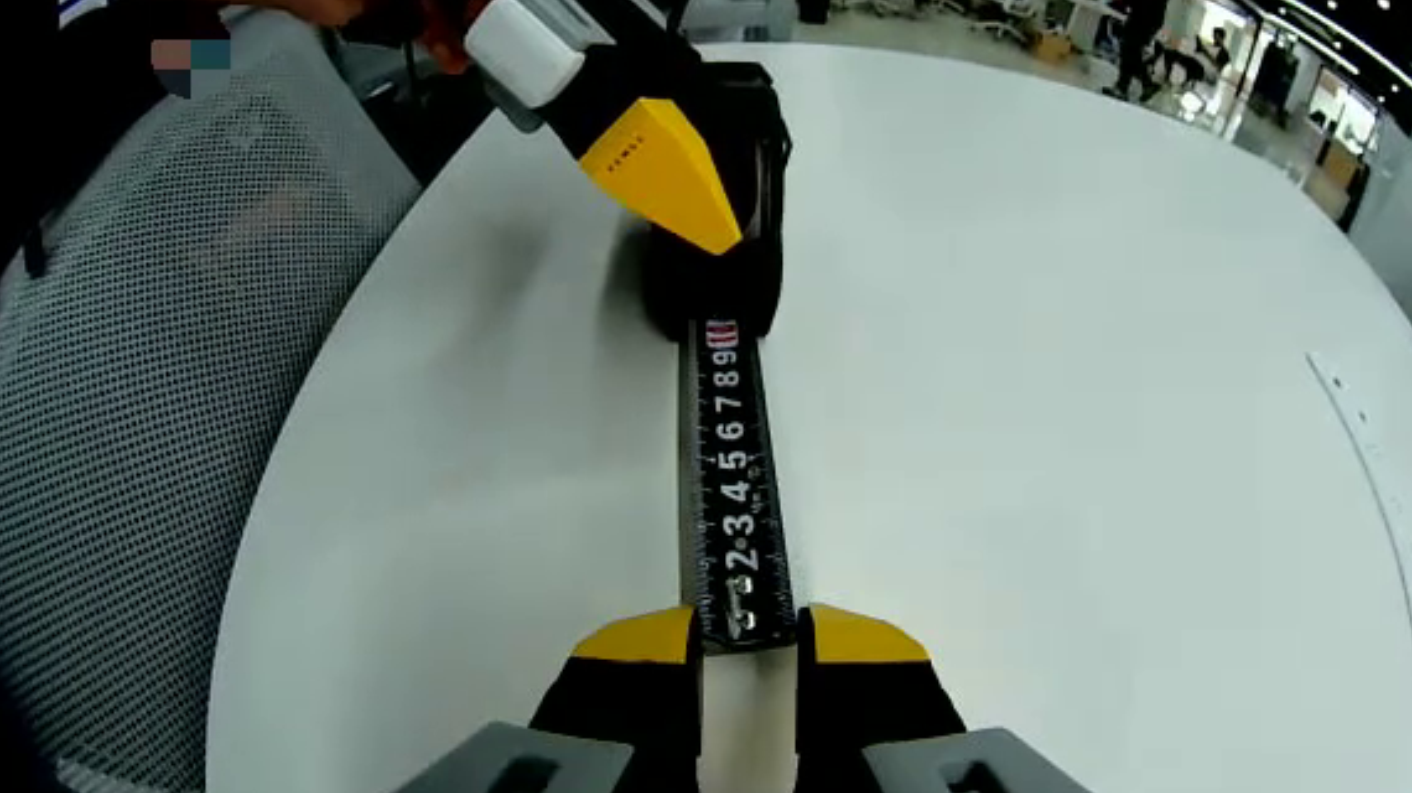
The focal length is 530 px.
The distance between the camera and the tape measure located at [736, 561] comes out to 119mm.
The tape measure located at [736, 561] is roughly 25mm across.
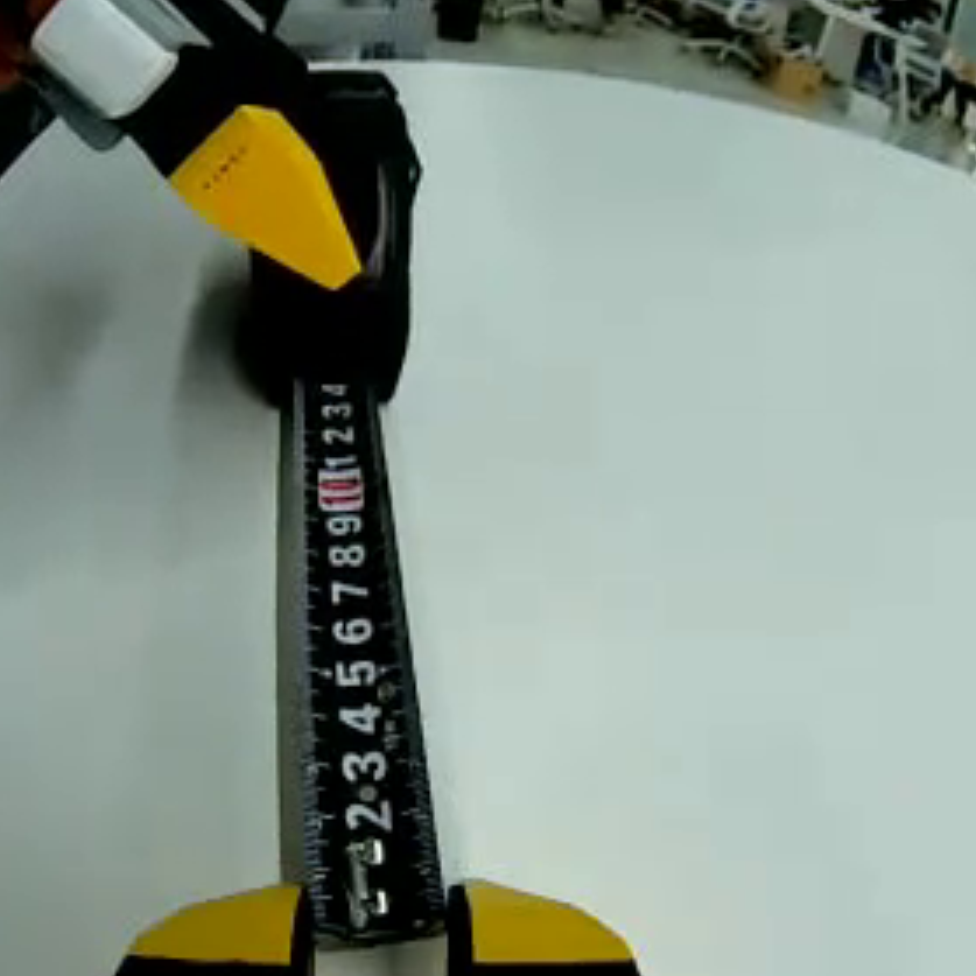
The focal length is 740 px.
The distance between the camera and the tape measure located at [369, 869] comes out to 113mm.
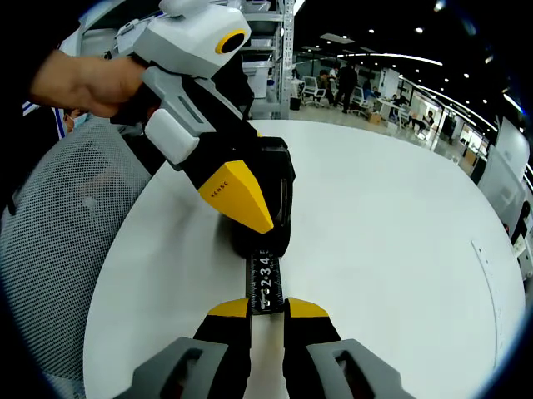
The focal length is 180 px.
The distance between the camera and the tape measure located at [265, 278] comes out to 123mm.
